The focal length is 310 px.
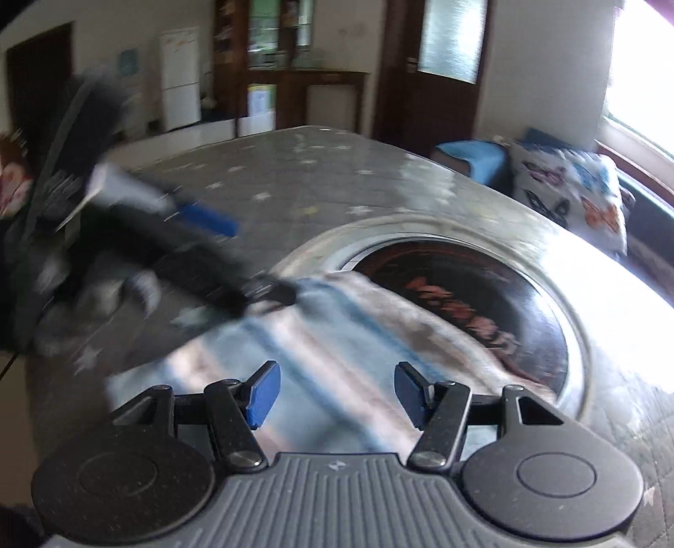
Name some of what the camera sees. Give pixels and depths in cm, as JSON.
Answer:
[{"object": "towel", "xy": [337, 337], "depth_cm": 19.2}]

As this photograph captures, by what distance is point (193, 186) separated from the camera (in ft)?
1.354

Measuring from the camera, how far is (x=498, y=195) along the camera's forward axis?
483mm

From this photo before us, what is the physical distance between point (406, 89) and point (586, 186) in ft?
5.312

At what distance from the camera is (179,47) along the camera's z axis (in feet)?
8.672

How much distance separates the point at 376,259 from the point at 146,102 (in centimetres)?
451.8

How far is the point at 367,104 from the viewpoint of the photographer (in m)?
2.203

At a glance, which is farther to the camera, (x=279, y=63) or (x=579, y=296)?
(x=279, y=63)

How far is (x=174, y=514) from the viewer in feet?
0.120

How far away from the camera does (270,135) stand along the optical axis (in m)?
0.629

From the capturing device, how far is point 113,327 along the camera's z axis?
21.3 centimetres

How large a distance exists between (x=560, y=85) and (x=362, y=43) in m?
1.554

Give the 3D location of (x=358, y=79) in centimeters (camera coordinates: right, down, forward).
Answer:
(16.9, -168.9, 206.7)

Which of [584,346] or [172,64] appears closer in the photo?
[584,346]

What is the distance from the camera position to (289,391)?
161 millimetres

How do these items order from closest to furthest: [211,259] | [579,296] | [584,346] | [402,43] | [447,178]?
[211,259], [584,346], [579,296], [447,178], [402,43]

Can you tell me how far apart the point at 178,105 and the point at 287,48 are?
161.9cm

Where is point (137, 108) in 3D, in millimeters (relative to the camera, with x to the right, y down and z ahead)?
(-2661, -2450, 2999)
